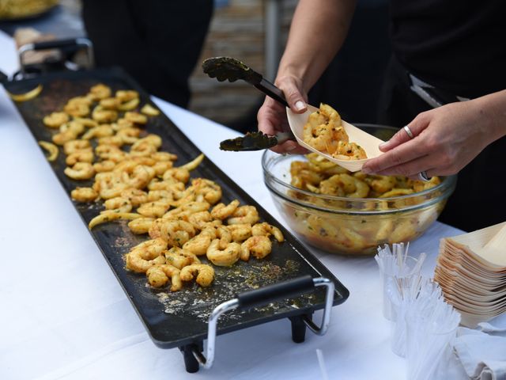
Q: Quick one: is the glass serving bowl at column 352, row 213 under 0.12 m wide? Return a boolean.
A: false
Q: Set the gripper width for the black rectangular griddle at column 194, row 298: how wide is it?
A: 0.21 m
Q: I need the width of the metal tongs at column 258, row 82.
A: 0.11 m
